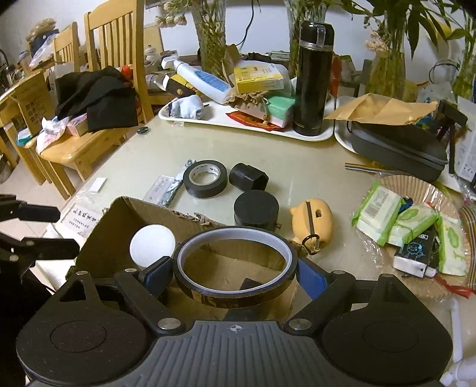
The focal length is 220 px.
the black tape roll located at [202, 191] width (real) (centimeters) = 7
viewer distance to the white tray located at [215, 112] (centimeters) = 51
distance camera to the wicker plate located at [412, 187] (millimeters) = 302
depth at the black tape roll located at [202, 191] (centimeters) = 33
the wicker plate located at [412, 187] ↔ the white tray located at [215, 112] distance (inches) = 18
